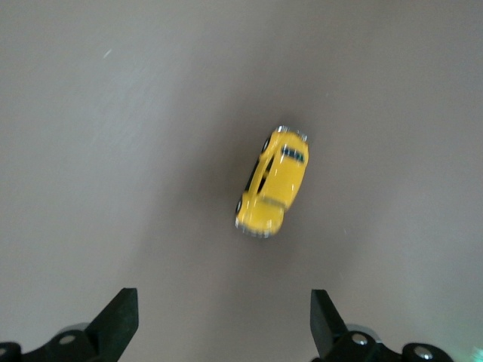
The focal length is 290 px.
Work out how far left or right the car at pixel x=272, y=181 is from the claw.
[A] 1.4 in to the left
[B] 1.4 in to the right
B
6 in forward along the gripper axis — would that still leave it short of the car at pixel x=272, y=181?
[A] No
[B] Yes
A
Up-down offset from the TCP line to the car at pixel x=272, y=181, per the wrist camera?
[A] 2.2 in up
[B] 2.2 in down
A
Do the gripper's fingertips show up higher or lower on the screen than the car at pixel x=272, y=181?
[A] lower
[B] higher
A
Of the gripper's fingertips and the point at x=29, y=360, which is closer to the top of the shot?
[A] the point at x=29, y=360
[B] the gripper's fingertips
B
